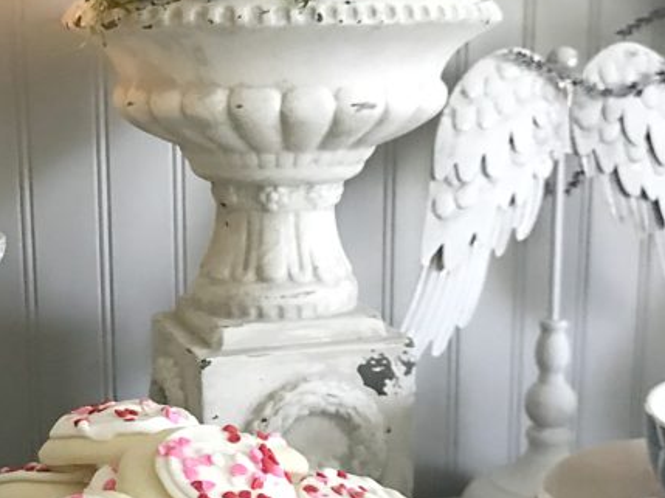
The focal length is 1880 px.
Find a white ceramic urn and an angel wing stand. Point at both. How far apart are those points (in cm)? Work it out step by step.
White ceramic urn: at (285, 191), depth ≈ 98.9 cm
Angel wing stand: at (513, 183), depth ≈ 105.7 cm
Offset in the image plane ≈ 13.3 cm
Depth offset = 105.7 - 98.9 = 6.8 cm
Straight-line distance = √(offset in the image plane² + depth offset²) = √(13.3² + 6.8²) = 14.9 cm
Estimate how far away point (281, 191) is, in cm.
98.9
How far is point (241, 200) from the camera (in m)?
1.000
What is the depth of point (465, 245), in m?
1.057
